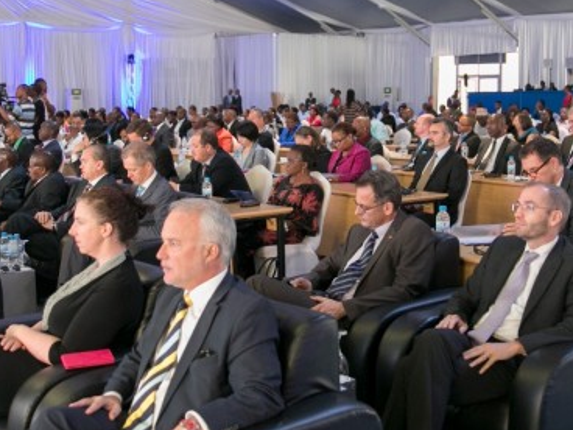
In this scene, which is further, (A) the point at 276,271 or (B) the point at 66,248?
(A) the point at 276,271

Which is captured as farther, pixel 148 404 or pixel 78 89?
pixel 78 89

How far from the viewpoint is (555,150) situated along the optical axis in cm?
468

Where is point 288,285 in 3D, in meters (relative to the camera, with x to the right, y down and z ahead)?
(0.01, 0.31, 4.16)

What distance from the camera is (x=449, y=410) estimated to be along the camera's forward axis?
12.1 feet

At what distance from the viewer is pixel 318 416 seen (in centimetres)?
264

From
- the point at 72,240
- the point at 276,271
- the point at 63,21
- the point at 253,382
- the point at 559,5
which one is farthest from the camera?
the point at 63,21

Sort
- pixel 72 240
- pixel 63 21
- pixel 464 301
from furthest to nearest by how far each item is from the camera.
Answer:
pixel 63 21
pixel 72 240
pixel 464 301

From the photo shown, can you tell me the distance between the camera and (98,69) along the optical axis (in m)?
26.0

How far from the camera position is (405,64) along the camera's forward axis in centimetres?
2655

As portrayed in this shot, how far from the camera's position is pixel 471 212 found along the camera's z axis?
864 centimetres

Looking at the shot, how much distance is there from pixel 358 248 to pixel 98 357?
1541 mm

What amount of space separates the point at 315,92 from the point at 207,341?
82.6 ft

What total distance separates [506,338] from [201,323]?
4.77ft

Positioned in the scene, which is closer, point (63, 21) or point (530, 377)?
point (530, 377)

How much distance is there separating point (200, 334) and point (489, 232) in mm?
2858

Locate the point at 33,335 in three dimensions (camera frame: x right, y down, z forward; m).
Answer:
(-0.96, 0.45, 3.56)

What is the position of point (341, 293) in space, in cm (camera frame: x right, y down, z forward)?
(26, 37, 436)

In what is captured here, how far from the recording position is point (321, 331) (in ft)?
9.27

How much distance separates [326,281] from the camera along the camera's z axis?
182 inches

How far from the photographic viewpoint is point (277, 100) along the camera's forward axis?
26.6 meters

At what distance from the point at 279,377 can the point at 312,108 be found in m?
19.1

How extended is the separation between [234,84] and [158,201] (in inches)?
899
